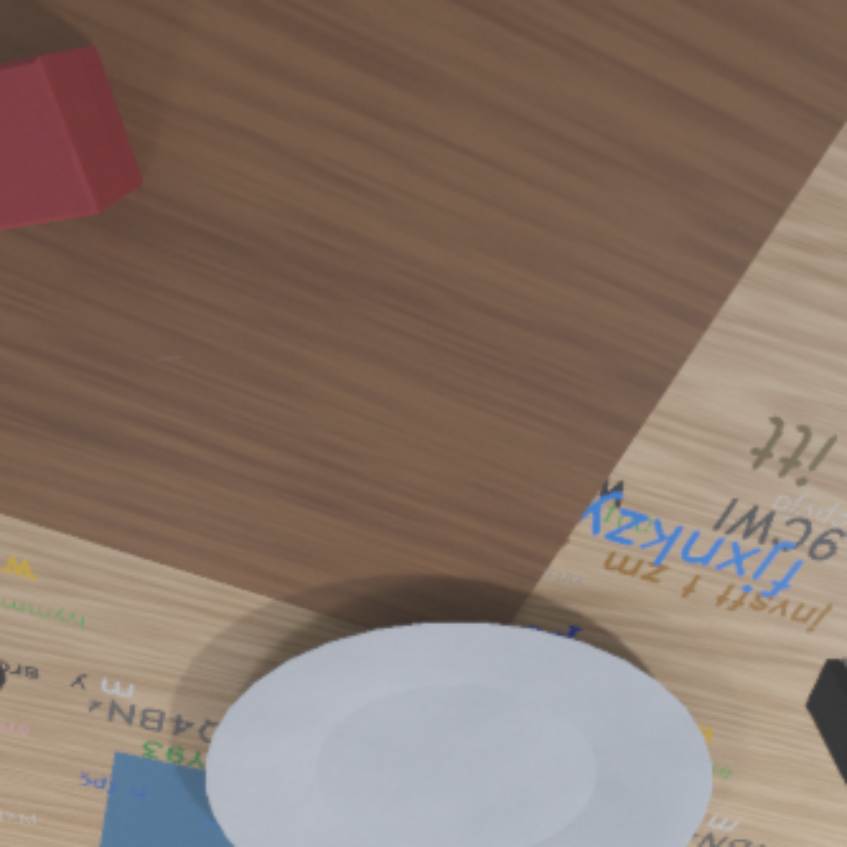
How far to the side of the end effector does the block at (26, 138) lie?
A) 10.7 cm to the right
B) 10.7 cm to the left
B
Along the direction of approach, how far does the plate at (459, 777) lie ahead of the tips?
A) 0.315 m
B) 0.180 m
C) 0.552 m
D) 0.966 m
B
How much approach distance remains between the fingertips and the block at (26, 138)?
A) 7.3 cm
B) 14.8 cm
B
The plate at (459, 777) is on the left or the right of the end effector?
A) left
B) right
B
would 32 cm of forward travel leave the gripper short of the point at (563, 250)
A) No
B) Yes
A
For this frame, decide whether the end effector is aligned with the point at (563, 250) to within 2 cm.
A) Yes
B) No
B
